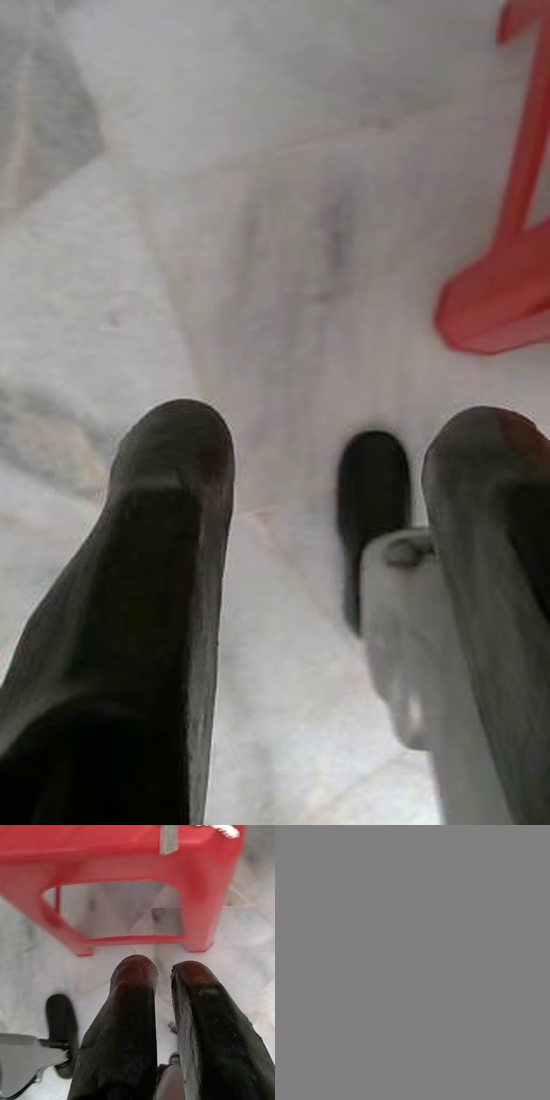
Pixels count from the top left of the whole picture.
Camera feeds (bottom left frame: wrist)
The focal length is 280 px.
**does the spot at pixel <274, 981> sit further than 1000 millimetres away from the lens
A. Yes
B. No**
B.

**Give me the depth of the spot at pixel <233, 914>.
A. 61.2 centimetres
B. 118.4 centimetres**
A.

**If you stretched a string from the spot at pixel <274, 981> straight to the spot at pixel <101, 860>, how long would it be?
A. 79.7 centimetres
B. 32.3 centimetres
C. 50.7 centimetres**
C.

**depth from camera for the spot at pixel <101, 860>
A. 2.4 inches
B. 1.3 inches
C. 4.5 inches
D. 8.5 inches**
D.

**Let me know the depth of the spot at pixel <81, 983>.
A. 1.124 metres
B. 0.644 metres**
B.

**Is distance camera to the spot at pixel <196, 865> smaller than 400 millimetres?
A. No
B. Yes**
B.

